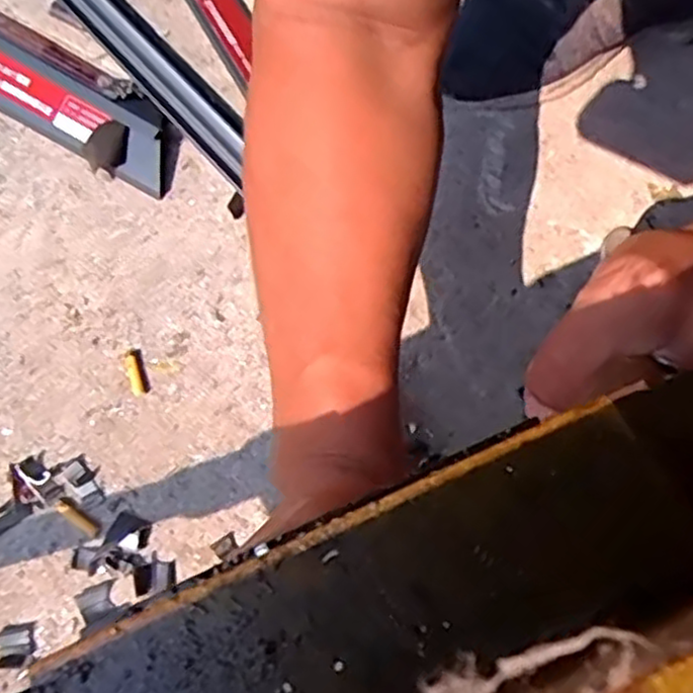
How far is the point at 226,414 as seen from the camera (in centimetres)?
52.2

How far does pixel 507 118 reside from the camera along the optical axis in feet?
1.995

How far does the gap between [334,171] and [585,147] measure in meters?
0.346

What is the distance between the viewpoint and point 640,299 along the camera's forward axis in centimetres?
26.8

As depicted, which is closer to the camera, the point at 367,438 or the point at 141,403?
the point at 367,438

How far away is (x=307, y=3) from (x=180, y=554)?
34.2cm

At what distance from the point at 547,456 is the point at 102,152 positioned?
50.4 cm

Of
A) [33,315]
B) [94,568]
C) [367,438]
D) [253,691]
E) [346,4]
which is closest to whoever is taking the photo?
[253,691]

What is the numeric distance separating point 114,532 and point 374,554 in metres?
0.396

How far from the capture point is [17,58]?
593 mm

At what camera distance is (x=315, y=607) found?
12.5cm

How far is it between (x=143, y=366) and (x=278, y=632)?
0.429m

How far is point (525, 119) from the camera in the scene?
0.608 meters

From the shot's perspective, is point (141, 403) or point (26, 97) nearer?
point (141, 403)

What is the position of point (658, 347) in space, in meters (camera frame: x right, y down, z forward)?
(0.106, 0.001, 0.271)

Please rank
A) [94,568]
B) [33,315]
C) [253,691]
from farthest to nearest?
[33,315], [94,568], [253,691]

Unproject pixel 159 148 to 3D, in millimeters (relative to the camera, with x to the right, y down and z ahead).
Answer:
(-143, -150, 566)

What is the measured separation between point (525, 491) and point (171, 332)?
0.439m

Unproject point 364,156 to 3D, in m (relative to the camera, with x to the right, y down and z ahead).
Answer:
(0.007, -0.079, 0.320)

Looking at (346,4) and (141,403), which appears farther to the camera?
(141,403)

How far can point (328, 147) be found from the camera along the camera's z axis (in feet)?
1.053

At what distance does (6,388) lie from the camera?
517mm

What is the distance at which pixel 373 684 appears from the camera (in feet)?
0.396
